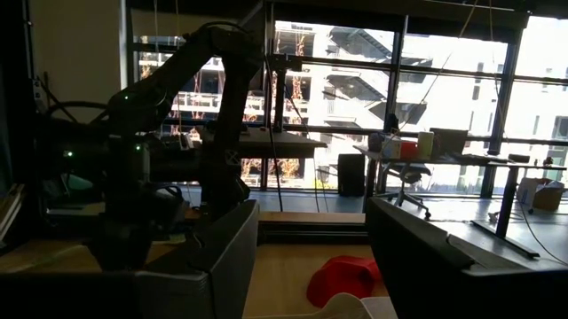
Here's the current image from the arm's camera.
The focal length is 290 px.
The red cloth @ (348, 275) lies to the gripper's right.
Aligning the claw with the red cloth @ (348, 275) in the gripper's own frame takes 80 mm right and 272 mm down.
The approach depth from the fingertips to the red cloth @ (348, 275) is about 257 mm.
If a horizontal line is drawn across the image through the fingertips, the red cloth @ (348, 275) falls below it.
